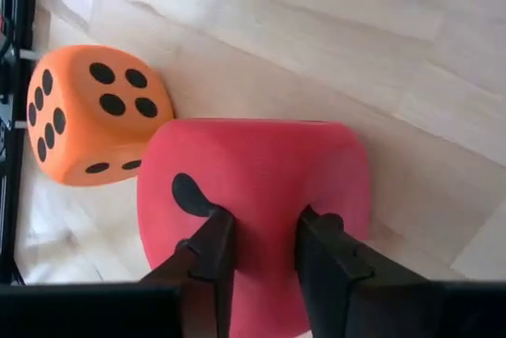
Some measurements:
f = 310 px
What's the big orange foam die at pixel column 100, row 107's width in m? Format: JSON
=> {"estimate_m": 0.104}
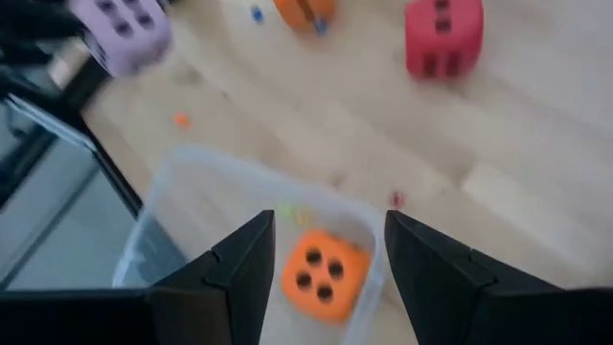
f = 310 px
What's the orange die at pixel column 327, row 268's width in m? Format: JSON
=> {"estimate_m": 0.077}
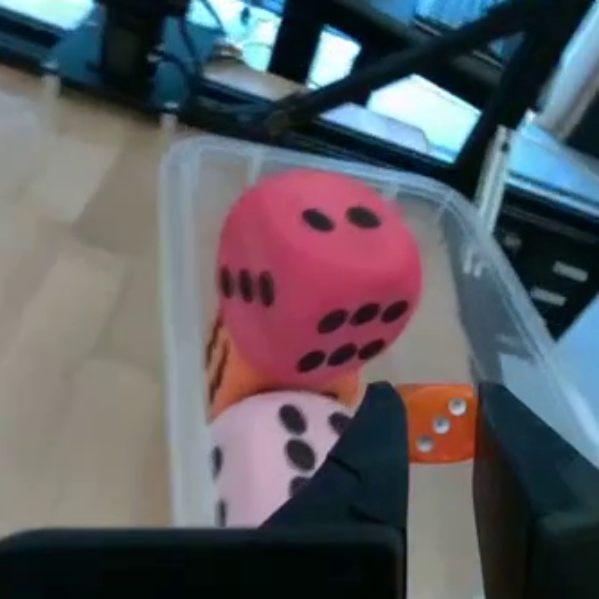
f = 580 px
What's the red die at pixel column 319, row 261's width in m? Format: JSON
=> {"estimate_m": 0.102}
